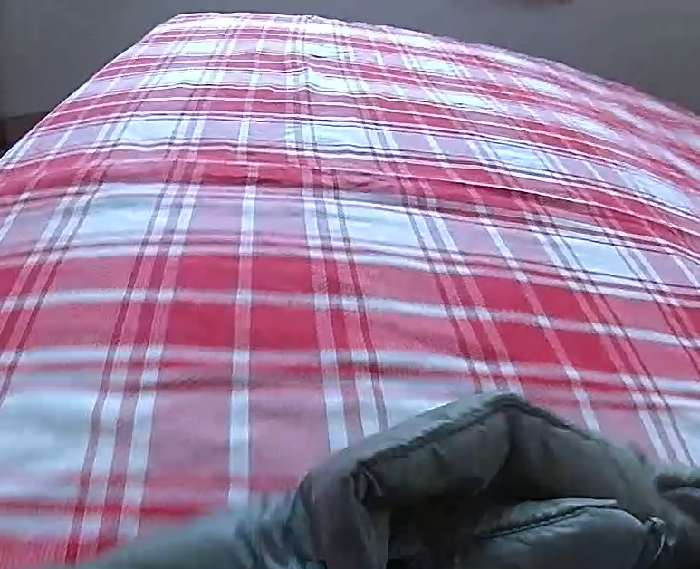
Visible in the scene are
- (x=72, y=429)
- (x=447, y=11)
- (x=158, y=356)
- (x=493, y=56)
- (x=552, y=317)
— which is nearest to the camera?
(x=72, y=429)

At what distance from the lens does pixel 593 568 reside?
0.361 ft

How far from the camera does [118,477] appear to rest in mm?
183

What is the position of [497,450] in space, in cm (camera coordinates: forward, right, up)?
(11.7, 3.3, -3.6)

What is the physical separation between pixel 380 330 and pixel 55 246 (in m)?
0.195

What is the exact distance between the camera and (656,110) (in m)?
0.956

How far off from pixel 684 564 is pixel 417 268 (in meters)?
0.223

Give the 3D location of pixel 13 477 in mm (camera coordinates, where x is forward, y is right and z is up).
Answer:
(175, -129, -65)

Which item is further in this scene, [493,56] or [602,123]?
[493,56]

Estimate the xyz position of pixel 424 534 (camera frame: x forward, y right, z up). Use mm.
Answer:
(113, 17, -54)

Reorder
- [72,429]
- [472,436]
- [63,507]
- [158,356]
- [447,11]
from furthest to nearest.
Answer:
[447,11]
[158,356]
[72,429]
[63,507]
[472,436]

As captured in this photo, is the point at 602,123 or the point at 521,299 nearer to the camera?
the point at 521,299

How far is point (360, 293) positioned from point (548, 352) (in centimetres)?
10.3

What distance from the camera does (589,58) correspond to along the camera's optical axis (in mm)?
1756

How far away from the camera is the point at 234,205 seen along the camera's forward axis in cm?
35.0

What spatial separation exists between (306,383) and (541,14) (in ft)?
6.147

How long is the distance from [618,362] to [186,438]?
23.0 centimetres

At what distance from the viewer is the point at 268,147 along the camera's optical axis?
1.429 ft

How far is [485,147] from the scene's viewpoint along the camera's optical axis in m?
0.514

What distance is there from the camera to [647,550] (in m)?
0.116

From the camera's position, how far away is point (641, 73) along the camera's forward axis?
5.798 feet

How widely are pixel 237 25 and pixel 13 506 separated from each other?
0.872 metres

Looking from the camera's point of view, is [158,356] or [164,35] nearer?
[158,356]
